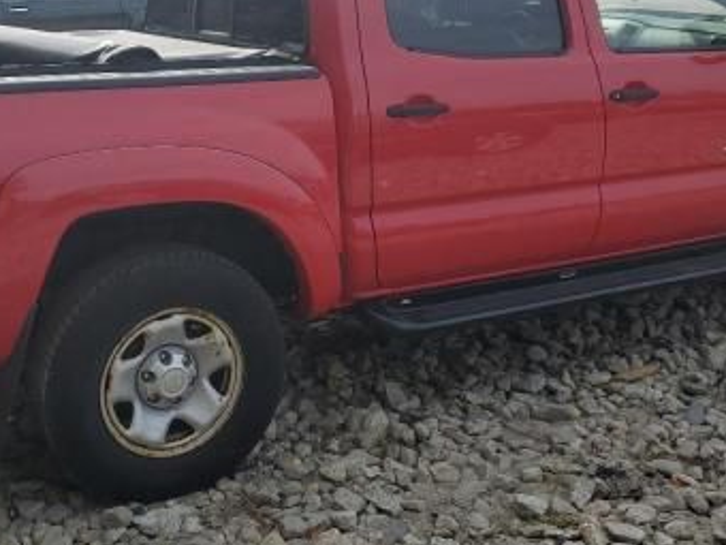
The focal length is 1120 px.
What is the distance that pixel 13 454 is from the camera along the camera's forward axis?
3.80 m

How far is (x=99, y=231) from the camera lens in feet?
11.1

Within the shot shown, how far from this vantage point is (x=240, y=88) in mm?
3372

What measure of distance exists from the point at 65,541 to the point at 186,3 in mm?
2278

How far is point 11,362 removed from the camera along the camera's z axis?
3292 mm

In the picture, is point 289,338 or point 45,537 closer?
point 45,537

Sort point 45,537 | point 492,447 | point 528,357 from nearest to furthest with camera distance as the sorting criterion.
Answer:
1. point 45,537
2. point 492,447
3. point 528,357

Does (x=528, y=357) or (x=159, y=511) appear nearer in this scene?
(x=159, y=511)

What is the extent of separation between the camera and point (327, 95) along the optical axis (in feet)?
11.6

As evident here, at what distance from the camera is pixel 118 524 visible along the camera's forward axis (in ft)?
11.1

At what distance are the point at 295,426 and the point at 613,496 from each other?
3.77 feet

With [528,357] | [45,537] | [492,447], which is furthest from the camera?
[528,357]

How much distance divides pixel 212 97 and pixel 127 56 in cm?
30

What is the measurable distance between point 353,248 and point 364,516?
2.82 feet

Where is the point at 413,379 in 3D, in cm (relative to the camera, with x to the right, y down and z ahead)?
(20, 42, 449)

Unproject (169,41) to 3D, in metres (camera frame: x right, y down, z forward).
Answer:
(-0.76, -0.91, 4.32)

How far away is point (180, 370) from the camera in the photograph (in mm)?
3417

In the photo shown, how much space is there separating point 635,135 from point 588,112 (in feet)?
0.88

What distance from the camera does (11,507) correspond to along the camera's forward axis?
11.4 feet

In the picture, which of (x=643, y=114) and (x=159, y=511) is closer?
(x=159, y=511)

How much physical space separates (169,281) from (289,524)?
833 millimetres

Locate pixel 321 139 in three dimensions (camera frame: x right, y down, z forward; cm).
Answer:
(-13, -42, 355)

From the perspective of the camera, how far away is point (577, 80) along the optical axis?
4.06m
